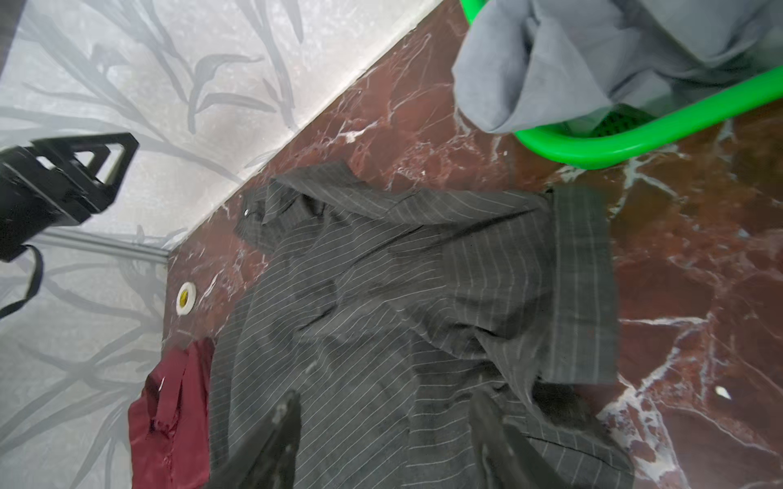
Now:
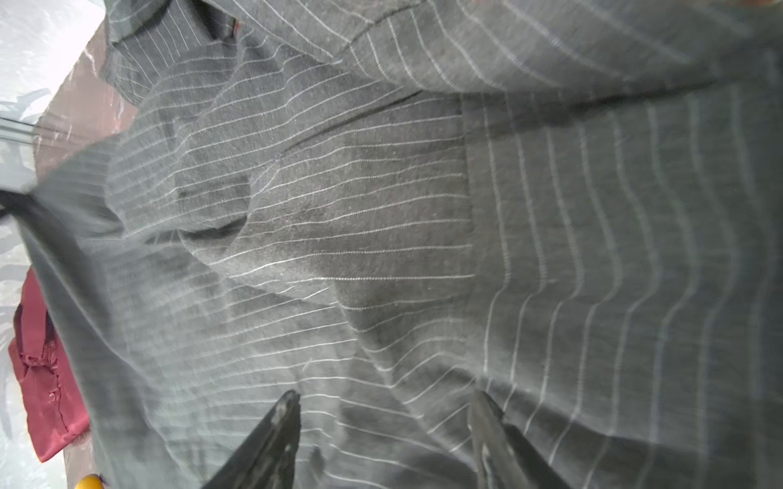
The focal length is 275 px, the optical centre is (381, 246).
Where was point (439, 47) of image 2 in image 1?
[425, 208]
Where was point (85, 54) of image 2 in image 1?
[222, 207]
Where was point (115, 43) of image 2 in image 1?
[260, 204]
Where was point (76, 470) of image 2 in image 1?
out of view
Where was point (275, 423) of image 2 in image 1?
on the gripper
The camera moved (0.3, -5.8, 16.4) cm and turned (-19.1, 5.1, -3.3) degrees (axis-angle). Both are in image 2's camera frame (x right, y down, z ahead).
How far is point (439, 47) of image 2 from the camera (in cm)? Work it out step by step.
In image 1: (425, 208)
Lens distortion: small, but non-square pixels can throw off triangulation
Estimated depth ≈ 11.8 cm
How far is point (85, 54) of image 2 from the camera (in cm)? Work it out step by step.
In image 1: (222, 207)
Lens distortion: small, but non-square pixels can throw off triangulation
Estimated depth ≈ 40.2 cm
